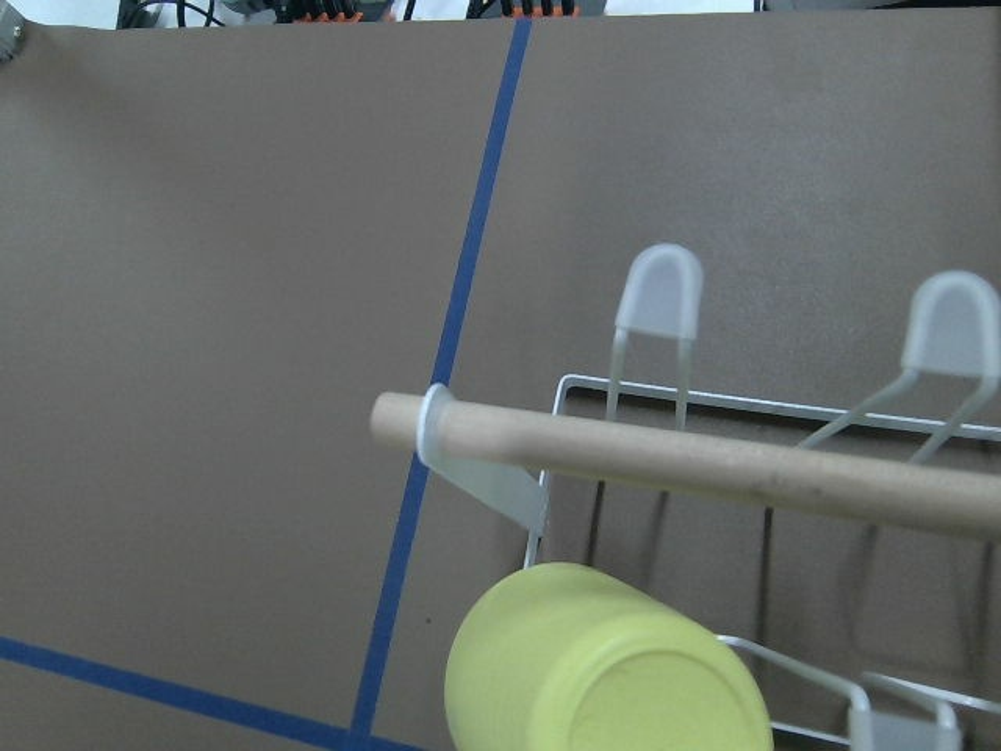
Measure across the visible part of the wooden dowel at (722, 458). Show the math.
Actual size ≈ 1.3 cm
Endpoints: (717, 496), (725, 438)
Size in the image = √((725 − 717)² + (496 − 438)²) = 59 px
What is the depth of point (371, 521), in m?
0.35
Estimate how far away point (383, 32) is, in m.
0.45
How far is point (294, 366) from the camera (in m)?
0.39
